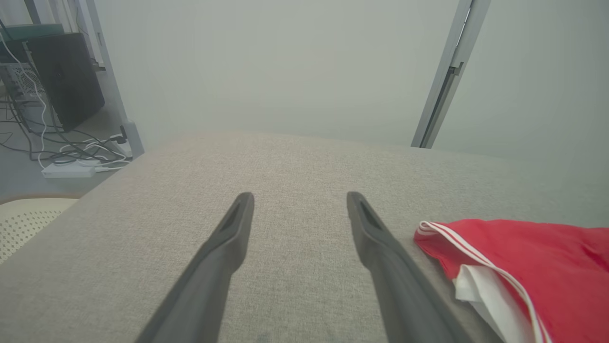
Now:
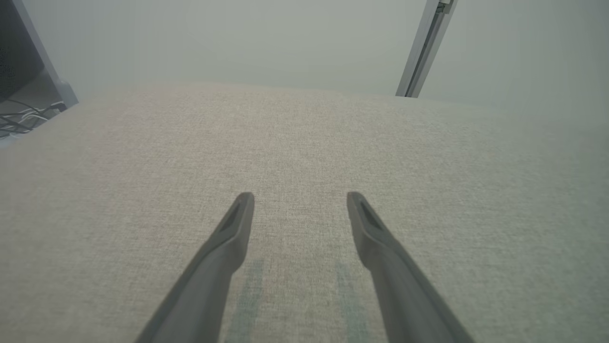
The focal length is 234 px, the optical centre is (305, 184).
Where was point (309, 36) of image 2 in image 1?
[336, 95]
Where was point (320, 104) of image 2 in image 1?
[342, 155]
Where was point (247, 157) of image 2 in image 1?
[286, 194]
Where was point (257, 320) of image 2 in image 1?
[294, 300]
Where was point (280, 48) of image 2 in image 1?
[311, 103]
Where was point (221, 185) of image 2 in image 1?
[269, 213]
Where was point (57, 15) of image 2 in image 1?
[135, 69]
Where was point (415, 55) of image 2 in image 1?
[428, 112]
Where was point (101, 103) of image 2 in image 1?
[178, 146]
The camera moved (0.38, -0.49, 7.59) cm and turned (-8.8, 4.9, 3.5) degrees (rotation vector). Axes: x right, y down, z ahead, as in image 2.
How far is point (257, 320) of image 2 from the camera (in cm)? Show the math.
Match in image 1: (294, 300)
Lens distortion: small
With the camera's turn undone = (294, 300) rotated by (8.8, -4.9, -3.5) degrees = (281, 260)
Disparity in y = 260 - 320 = -60 px
Pixels from centre = 260 - 184 = 76 px
Depth = (focal length · move down - pixels from centre · move ahead) / disparity = (234 · (-0.49) - 76 · 7.59) / (-60) = (-114.66 - 576.84) / (-60) = -691.5 / (-60) = 11.5 cm
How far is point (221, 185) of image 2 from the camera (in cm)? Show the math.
Match in image 1: (269, 213)
Lens distortion: small
With the camera's turn undone = (269, 213) rotated by (8.8, -4.9, -3.5) degrees = (249, 180)
Disparity in x = 249 - 221 = 28 px
Pixels from centre = 249 - 305 = -56 px
Depth = (focal length · move right - pixels from centre · move ahead) / disparity = (234 · 0.38 - (-56) · 7.59) / 28 = (88.92 - (-425.04)) / 28 = 513.96 / 28 = 18.4 cm
